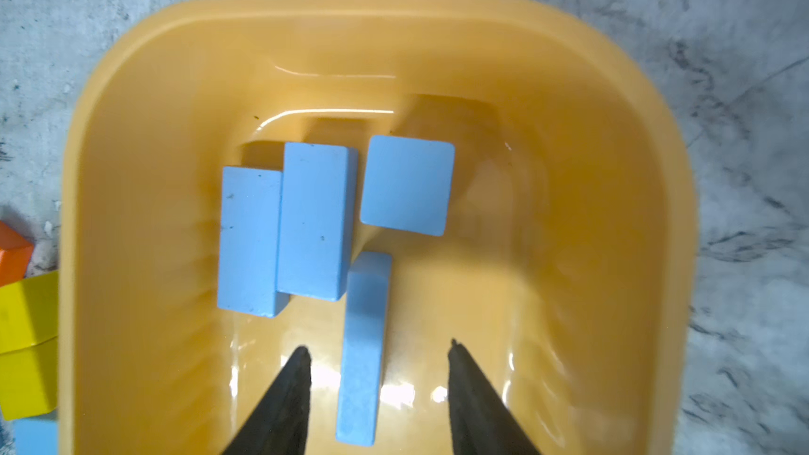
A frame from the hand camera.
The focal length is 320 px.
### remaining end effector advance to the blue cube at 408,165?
3.7 centimetres from the fingertips.

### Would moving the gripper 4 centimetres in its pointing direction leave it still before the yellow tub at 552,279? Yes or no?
No

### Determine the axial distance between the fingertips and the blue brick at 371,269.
Estimated 3.1 centimetres.

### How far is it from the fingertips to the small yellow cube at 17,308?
Roughly 18.3 centimetres.

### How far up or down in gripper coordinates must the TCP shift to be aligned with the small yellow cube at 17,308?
The up/down move of the end effector in its own frame that lines it up with the small yellow cube at 17,308 is 2.8 centimetres down.

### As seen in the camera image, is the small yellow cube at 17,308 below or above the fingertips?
In the camera image, the small yellow cube at 17,308 is above the fingertips.

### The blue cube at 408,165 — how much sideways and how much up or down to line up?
0.9 centimetres to the right and 4.6 centimetres up, roughly.

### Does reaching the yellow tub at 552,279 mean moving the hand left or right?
My answer: right.

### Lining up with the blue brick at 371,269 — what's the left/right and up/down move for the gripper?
0.4 centimetres to the left and 0.9 centimetres up should do it.

